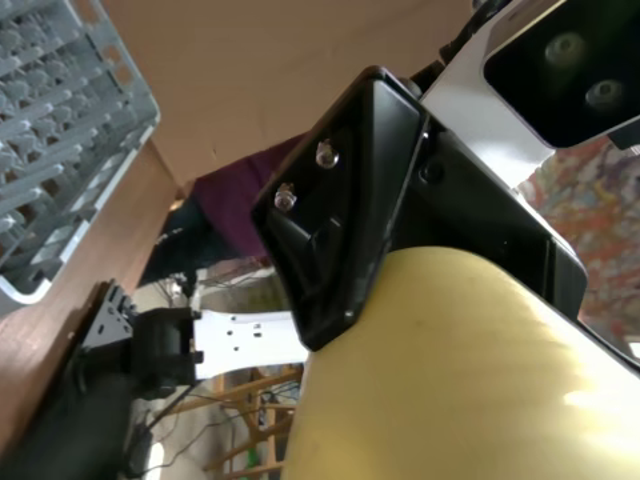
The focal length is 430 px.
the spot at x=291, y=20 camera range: 78 cm.
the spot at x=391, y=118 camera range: 13 cm.
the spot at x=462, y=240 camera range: 16 cm.
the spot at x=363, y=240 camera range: 10 cm.
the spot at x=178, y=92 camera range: 81 cm.
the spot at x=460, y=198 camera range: 15 cm.
